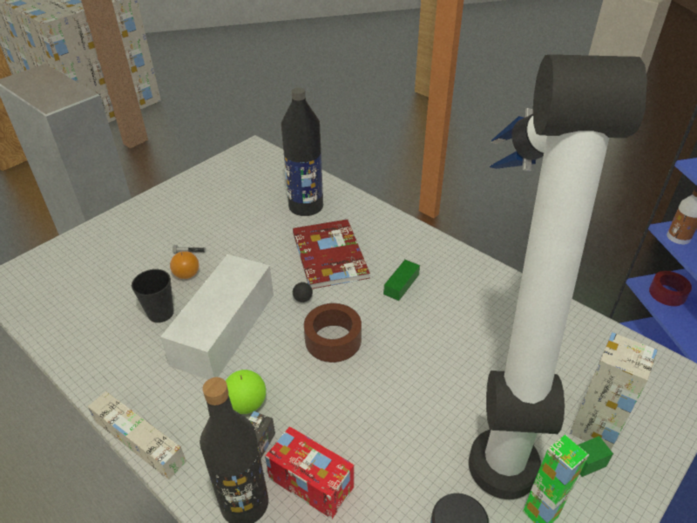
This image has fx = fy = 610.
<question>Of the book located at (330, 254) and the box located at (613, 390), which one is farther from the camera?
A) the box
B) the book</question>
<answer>B) the book</answer>
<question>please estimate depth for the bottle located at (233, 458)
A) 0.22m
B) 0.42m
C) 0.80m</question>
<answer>C) 0.80m</answer>
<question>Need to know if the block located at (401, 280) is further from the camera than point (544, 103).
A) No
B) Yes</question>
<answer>B) Yes</answer>
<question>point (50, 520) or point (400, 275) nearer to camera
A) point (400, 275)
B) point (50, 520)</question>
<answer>A) point (400, 275)</answer>
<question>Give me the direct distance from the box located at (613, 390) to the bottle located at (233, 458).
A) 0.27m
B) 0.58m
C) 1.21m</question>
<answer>B) 0.58m</answer>
